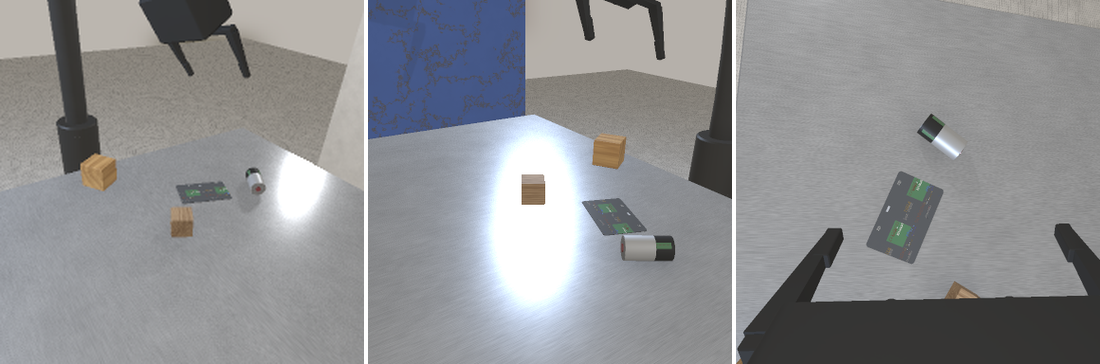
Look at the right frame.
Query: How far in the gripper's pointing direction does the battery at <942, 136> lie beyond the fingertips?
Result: The fingertips would draw even with the battery at <942, 136> after a forward move of 0.192 m.
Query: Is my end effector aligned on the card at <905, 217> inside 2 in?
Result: No.
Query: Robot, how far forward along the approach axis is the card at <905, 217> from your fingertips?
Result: The forward offset of the card at <905, 217> from the gripper's fingertips along the gripper's axis is 0.165 m.
